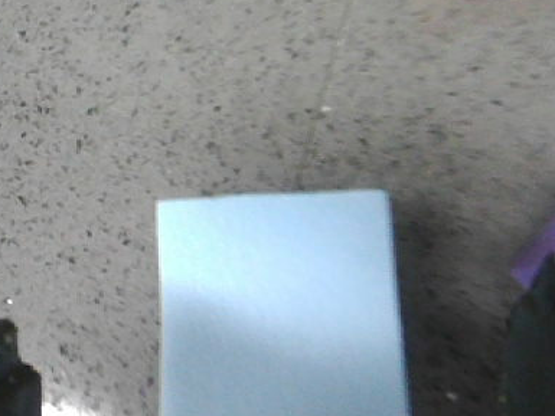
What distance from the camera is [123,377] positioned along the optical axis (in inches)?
9.11

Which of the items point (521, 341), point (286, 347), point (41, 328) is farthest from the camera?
point (41, 328)

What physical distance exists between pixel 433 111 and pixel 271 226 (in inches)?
3.86

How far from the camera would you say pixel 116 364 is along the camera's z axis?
9.13 inches

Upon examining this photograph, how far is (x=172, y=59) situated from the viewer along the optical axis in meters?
0.251

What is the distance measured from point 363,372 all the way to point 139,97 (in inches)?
5.02

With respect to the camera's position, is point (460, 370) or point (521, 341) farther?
point (460, 370)

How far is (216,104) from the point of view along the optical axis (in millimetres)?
249

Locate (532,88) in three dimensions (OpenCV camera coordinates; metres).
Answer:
(0.090, -0.043, 0.254)

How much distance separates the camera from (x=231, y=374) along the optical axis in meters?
0.174

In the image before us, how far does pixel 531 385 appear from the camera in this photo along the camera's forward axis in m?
0.107

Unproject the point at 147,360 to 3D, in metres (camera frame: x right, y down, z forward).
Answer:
(-0.042, 0.050, 0.233)

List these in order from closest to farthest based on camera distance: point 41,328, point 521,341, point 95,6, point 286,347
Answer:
point 521,341, point 286,347, point 41,328, point 95,6

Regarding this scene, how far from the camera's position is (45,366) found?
23.1cm

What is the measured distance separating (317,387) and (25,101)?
0.476ft

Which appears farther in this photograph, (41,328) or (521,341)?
(41,328)

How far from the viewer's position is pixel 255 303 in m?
0.178

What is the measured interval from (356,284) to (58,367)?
0.357 ft

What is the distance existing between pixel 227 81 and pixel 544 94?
112 mm

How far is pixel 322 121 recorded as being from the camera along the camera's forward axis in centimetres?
24.9

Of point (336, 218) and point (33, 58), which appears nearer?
point (336, 218)

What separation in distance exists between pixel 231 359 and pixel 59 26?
144 mm

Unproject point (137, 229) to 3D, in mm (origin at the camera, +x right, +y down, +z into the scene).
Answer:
(-47, 7, 240)
